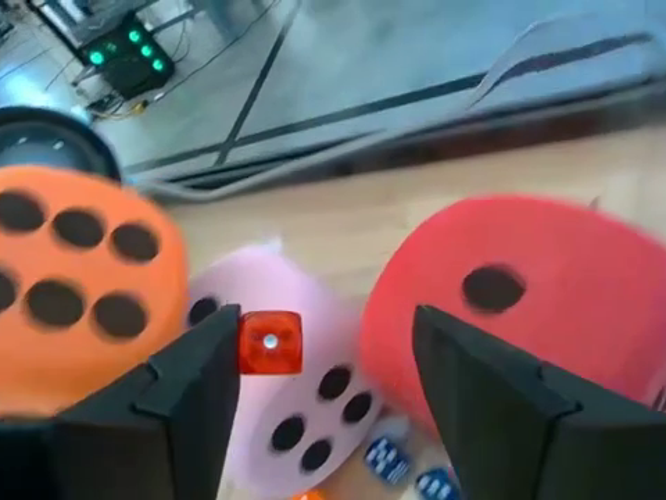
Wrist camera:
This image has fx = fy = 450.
forward reach from the fingertips to the pink die located at (x=293, y=403):
1.6 inches
the red die located at (x=527, y=300) depth:
4.9 inches
the tiny red cube located at (x=269, y=345) depth value:
4.0 inches
EE vertical move in image to aim at the pink die located at (x=293, y=403):
down
end effector lateral offset to the red die located at (x=527, y=300):
right 2.2 inches
the pink die located at (x=293, y=403) left/right from fingers:
left 0.4 inches
